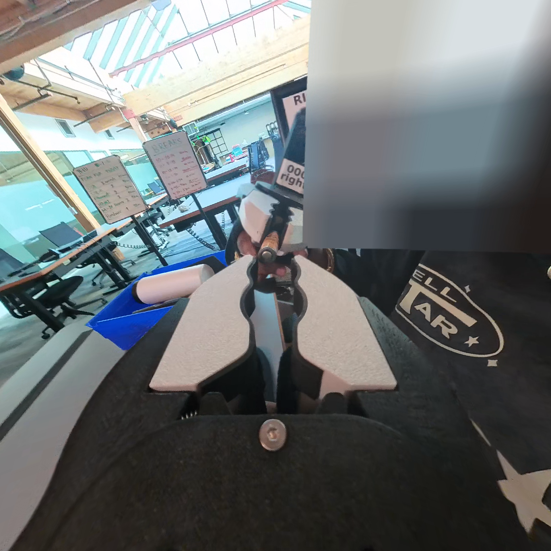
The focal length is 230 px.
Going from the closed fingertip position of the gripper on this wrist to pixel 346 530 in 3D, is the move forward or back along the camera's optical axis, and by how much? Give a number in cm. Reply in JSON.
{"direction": "back", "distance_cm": 10.6}

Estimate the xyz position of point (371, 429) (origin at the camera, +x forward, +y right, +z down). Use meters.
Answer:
(0.050, 0.021, 0.033)

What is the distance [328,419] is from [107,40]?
6942mm

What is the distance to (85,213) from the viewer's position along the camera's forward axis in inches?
157.00

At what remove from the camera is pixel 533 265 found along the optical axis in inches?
6.81

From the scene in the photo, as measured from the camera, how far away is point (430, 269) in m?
0.259

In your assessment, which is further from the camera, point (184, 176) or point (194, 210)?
point (194, 210)

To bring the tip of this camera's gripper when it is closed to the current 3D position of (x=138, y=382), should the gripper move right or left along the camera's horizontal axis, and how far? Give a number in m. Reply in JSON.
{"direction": "left", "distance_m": 0.037}

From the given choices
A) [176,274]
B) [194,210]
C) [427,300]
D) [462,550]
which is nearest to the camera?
[462,550]

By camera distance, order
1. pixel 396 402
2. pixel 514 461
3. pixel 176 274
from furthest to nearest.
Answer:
pixel 176 274, pixel 514 461, pixel 396 402

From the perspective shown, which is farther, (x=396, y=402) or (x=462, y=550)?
(x=396, y=402)

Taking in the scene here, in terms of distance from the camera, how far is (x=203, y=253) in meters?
3.254

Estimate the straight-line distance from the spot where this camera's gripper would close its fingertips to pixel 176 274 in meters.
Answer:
0.484

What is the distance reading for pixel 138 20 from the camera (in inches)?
164.96

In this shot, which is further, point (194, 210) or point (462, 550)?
point (194, 210)

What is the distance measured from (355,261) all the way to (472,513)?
0.372m

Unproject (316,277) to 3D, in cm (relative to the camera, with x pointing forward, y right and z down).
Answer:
(10.6, 1.9, 0.1)

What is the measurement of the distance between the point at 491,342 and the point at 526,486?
0.091m

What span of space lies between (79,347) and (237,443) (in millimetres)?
818

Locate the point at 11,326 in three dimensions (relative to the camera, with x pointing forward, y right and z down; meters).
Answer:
(3.391, -3.866, 0.743)

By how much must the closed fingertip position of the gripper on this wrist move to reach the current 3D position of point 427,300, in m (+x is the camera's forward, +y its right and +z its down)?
(0.109, 0.167, 0.037)

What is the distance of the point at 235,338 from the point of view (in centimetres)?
7.6

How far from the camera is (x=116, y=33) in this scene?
4256mm

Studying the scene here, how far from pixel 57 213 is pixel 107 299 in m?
3.580

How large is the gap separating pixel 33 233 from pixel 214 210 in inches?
193.45

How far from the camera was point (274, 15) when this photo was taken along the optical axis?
15.934ft

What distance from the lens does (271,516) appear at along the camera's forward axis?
39 mm
